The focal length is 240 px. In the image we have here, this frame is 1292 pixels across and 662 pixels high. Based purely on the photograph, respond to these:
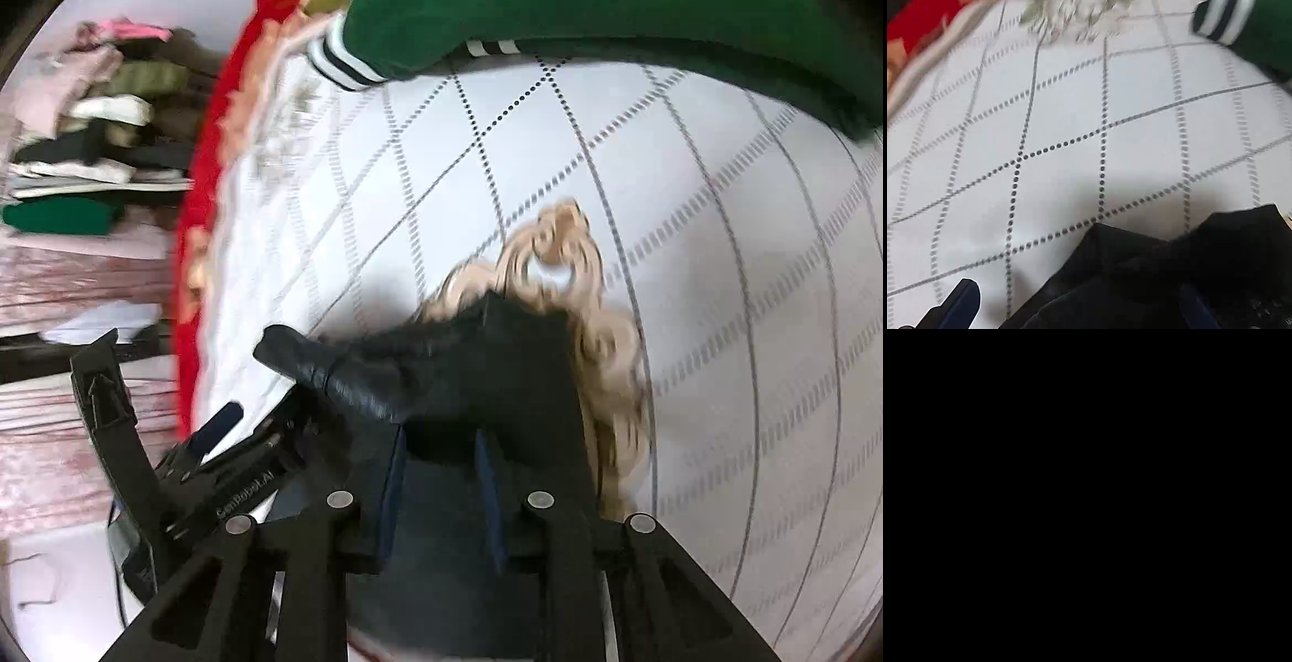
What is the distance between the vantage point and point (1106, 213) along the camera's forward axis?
0.461ft

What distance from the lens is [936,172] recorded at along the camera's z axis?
16.2 centimetres

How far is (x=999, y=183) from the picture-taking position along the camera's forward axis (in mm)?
154

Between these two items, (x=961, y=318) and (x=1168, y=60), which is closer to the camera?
(x=961, y=318)

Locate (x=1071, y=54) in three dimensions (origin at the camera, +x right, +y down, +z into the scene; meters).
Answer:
(-0.014, -0.094, 0.190)

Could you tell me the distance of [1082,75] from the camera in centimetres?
18.0

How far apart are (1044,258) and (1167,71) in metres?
0.163

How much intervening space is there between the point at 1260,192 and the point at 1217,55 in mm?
127

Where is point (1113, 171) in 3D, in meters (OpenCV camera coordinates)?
(0.014, 0.004, 0.149)

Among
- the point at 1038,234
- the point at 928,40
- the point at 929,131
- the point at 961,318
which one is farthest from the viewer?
the point at 928,40

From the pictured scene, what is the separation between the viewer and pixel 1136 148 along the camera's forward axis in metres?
0.154

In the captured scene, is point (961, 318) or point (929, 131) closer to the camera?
point (961, 318)

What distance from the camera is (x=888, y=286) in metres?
0.130

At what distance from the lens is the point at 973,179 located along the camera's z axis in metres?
0.157

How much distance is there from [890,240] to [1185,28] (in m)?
0.328

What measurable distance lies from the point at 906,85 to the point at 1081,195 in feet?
0.765

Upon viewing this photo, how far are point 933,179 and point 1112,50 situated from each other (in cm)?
17.6

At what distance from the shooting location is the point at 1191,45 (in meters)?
0.189

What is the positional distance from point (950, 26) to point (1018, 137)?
0.211m

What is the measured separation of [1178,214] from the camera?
0.137 m

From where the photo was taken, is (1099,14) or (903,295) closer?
(903,295)

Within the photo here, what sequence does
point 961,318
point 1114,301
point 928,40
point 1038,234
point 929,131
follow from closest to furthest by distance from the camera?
point 961,318 → point 1114,301 → point 1038,234 → point 929,131 → point 928,40

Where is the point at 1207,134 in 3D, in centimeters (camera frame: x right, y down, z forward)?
(8.1, -2.3, 15.4)
